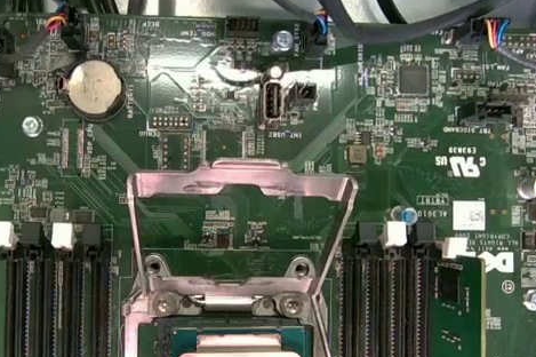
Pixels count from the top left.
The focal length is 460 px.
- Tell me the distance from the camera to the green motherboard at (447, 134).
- 17.7 centimeters.
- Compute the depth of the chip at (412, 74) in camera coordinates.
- 17.7 centimeters.
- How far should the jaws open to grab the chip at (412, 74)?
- 1.1 centimeters.
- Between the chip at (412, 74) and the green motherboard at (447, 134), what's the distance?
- 2.7 centimeters.
